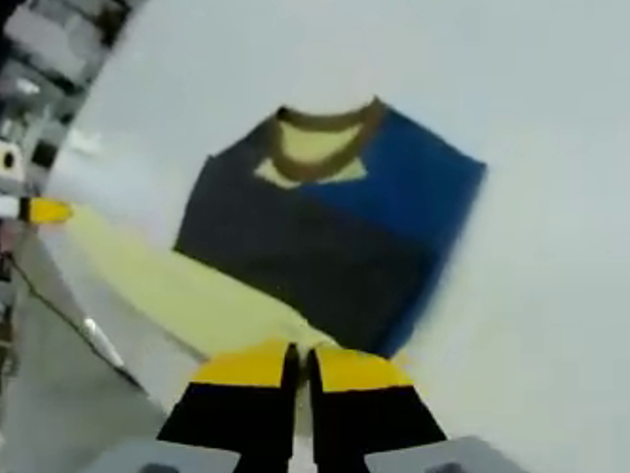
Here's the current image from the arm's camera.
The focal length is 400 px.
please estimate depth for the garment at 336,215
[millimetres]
305 mm

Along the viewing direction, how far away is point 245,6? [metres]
0.620 m

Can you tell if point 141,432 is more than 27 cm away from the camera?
Yes

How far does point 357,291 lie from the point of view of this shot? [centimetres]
26.6 cm

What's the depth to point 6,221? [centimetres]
38.2 cm

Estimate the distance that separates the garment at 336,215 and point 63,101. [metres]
6.216 m

